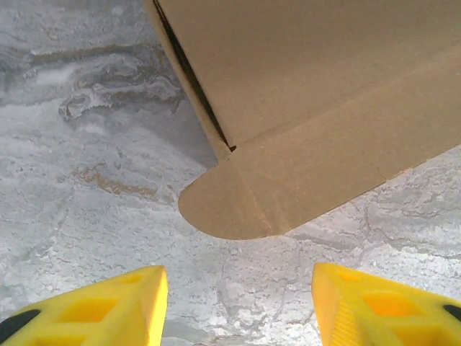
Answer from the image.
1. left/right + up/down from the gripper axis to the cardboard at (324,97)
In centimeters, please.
4.7 to the right, 4.3 up
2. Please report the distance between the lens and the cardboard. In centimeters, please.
15.4
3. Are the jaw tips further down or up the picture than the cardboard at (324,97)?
down
